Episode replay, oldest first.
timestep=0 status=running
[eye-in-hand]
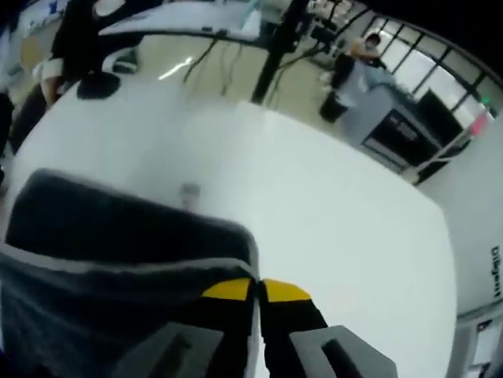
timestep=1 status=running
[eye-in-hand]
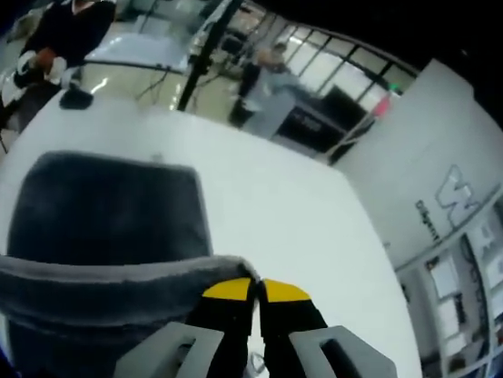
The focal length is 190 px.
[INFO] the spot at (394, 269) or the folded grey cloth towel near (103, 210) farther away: the spot at (394, 269)
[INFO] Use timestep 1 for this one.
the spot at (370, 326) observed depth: 33.2 centimetres
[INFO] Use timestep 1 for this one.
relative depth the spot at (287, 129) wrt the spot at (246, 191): 166.1 centimetres
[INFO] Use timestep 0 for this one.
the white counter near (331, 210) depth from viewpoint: 25.7 centimetres
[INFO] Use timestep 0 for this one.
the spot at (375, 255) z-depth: 24.3 centimetres
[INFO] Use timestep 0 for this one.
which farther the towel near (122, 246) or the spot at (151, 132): the spot at (151, 132)
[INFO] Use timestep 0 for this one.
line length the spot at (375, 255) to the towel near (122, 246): 33.2 centimetres
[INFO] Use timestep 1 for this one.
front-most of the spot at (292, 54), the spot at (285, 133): the spot at (285, 133)
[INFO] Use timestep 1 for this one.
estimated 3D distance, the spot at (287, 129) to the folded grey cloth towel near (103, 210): 208.8 centimetres
